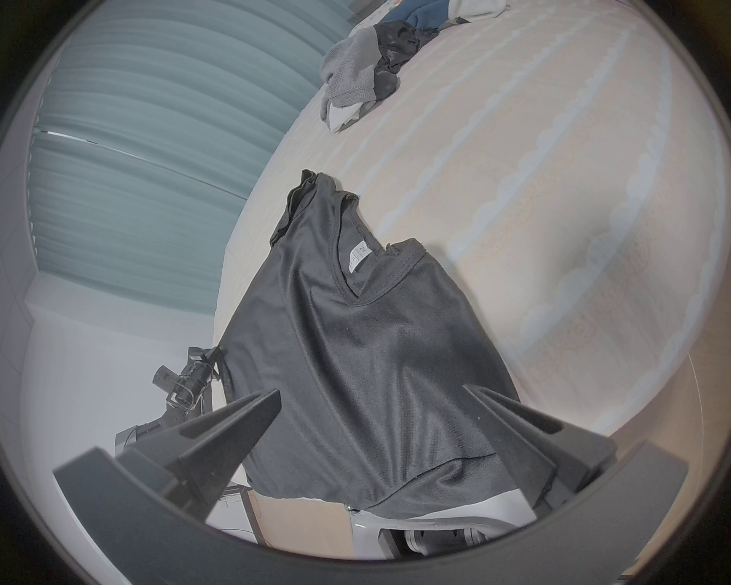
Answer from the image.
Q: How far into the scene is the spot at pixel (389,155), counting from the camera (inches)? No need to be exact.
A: Estimated at 8 in.
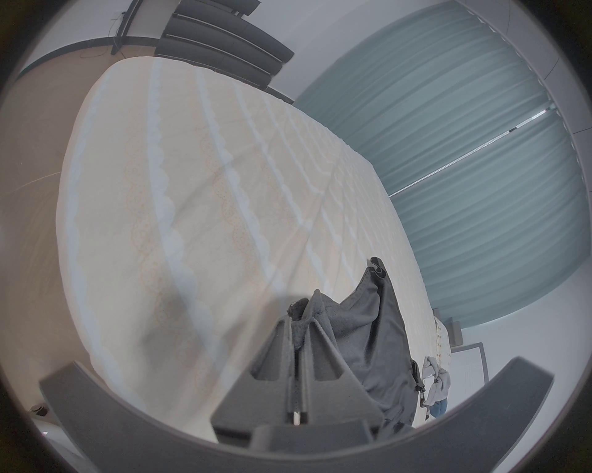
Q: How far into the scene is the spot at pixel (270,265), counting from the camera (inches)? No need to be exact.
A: Estimated at 6 in.
